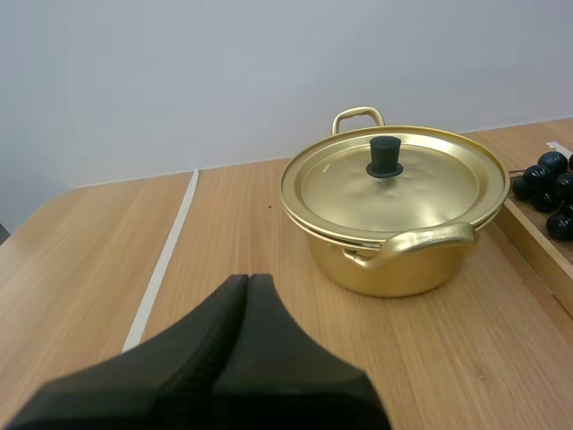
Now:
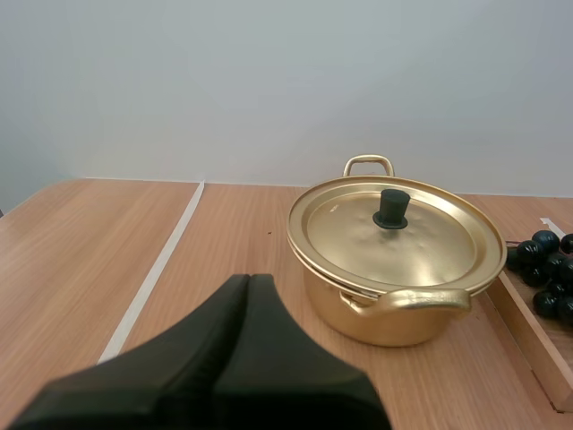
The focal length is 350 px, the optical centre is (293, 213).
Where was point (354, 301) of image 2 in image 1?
[358, 255]
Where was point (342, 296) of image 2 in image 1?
[345, 252]
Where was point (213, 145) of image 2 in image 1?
[199, 130]
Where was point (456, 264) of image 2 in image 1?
[458, 201]
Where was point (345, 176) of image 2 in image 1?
[333, 134]
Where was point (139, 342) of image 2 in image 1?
[156, 333]
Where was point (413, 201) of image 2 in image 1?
[406, 146]
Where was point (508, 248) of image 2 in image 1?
[514, 177]
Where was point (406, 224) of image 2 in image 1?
[401, 170]
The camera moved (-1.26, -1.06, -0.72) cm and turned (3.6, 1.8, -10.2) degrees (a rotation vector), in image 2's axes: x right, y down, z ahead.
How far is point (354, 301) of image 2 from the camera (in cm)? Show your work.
Same point in image 1: (358, 255)
Lens distortion: small
Without the rotation = (358, 255) rotated by (-3.6, -1.8, 10.2) degrees = (337, 287)
Disparity in x = 337 − 354 = -17 px
Pixels from centre = 337 − 293 = 44 px
Depth = (focal length × move right − pixels from centre × move ahead) ÷ disparity = (350 × (-1.26) − 44 × (-0.72)) ÷ (-17) = (-441 − (-31.68)) ÷ (-17) = -409.32 ÷ (-17) = 24.1 cm
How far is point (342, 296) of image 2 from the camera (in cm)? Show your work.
Same point in image 1: (345, 252)
Lens distortion: small
Without the rotation = (345, 252) rotated by (-3.6, -1.8, 10.2) degrees = (325, 282)
Disparity in x = 325 − 342 = -17 px
Pixels from centre = 325 − 293 = 32 px
Depth = (focal length × move right − pixels from centre × move ahead) ÷ disparity = (350 × (-1.26) − 32 × (-0.72)) ÷ (-17) = (-441 − (-23.04)) ÷ (-17) = -417.96 ÷ (-17) = 24.6 cm
